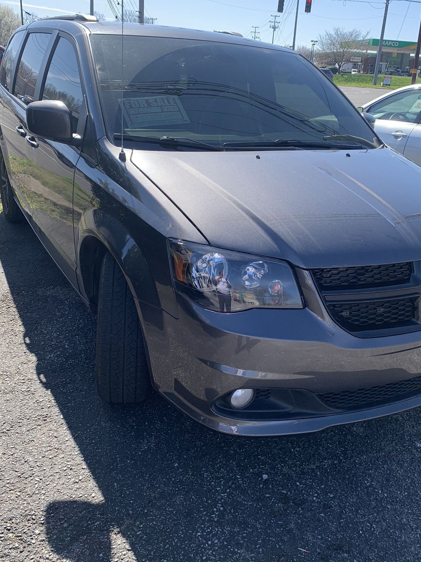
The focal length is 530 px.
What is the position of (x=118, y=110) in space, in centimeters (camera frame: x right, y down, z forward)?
(-47, -86, 266)

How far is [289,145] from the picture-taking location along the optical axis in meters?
2.81

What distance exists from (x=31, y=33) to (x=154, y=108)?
7.27 ft

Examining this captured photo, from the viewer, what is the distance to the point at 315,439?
2.54 m

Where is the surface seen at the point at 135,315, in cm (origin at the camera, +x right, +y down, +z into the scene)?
(-33, 15, 232)

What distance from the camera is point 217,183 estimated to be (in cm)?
222

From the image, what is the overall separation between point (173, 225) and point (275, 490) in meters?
1.18

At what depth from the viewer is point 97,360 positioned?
2465mm

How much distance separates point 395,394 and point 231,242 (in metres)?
0.98

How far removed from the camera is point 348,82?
59.4 m

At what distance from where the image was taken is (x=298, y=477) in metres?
2.29

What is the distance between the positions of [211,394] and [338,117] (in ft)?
7.07

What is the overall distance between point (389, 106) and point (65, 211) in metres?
4.83

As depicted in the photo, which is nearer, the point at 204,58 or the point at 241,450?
the point at 241,450

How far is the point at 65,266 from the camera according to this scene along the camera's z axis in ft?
10.3

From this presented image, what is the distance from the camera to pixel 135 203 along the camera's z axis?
7.10ft

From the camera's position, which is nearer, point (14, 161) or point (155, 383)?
point (155, 383)

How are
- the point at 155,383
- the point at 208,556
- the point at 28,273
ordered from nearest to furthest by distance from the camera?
1. the point at 208,556
2. the point at 155,383
3. the point at 28,273

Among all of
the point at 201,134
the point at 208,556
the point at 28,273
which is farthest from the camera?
the point at 28,273

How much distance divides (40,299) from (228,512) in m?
2.34

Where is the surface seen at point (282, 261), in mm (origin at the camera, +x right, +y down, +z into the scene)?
(264, -73, 1917)

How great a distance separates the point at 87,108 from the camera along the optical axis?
270cm

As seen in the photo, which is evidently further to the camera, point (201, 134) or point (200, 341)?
point (201, 134)
